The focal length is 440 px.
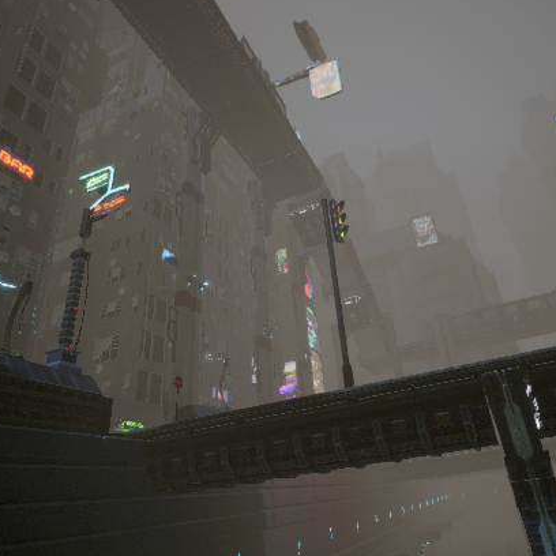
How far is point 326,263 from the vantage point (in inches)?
2075

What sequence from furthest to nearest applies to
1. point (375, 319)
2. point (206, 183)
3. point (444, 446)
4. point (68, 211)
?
point (375, 319) > point (206, 183) > point (68, 211) > point (444, 446)

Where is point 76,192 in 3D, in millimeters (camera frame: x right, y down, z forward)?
(-19490, -8552, 45513)

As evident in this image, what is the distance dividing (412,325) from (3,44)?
67635 mm

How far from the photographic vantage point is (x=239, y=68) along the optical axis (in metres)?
32.7

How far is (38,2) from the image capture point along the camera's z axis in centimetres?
3217

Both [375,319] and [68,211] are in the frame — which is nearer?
[68,211]

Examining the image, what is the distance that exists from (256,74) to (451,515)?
7420 cm

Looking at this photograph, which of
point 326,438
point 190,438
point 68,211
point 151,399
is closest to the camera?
point 326,438

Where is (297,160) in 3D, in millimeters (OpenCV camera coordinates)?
(2116, -11491, 41878)

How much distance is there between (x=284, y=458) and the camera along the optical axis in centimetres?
1459

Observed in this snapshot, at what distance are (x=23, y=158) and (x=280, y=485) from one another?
24228 millimetres

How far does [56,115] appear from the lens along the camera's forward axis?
3301 centimetres

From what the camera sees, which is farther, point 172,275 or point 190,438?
point 172,275

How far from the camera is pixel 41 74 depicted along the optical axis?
1218 inches

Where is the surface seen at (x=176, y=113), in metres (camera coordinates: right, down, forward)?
(-10.06, -16.87, 45.51)

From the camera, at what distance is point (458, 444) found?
41.7 feet

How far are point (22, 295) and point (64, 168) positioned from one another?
16153 millimetres

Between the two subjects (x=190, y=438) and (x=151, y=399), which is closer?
(x=190, y=438)

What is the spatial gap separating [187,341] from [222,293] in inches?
791

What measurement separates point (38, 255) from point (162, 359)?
1113 cm

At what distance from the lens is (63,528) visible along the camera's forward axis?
43.8 ft

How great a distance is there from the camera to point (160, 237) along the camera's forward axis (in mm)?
37869
